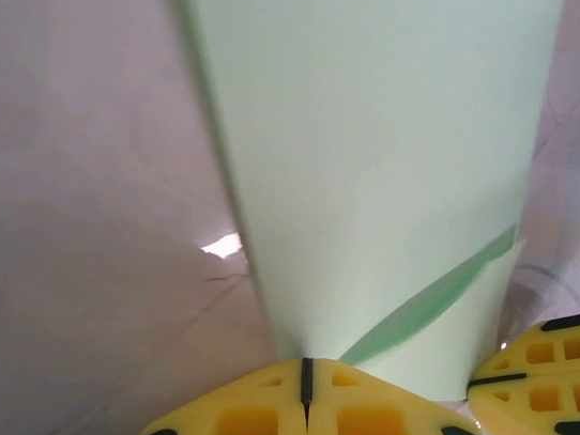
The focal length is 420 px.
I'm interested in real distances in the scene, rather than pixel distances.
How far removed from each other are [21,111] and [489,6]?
0.331ft

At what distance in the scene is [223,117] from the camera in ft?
0.210

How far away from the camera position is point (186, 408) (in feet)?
0.225

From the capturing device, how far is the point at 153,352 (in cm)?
6.7

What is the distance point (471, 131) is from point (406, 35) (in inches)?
1.50

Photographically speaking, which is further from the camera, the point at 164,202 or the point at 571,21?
the point at 571,21

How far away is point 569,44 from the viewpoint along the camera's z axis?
0.443ft

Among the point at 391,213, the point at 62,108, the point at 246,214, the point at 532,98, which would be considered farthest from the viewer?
the point at 532,98

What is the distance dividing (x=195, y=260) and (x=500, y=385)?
13.6 centimetres

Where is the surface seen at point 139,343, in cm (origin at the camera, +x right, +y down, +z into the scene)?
(-2.3, 2.0, 6.5)

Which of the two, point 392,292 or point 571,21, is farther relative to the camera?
point 571,21

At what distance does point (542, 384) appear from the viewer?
0.141 meters

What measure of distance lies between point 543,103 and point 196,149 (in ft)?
0.402

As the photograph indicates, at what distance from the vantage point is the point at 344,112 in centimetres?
7.8

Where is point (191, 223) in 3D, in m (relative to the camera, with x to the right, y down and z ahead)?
(-0.015, 0.001, 0.065)

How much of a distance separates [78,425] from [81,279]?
0.023m

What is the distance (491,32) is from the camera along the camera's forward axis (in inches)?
4.05

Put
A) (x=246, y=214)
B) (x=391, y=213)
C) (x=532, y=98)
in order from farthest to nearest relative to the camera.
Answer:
(x=532, y=98) > (x=391, y=213) > (x=246, y=214)

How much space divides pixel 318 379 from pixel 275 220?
0.031 metres

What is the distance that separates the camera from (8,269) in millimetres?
51

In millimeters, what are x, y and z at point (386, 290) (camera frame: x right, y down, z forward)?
(24, 18, 104)

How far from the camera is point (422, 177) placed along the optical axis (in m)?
0.101
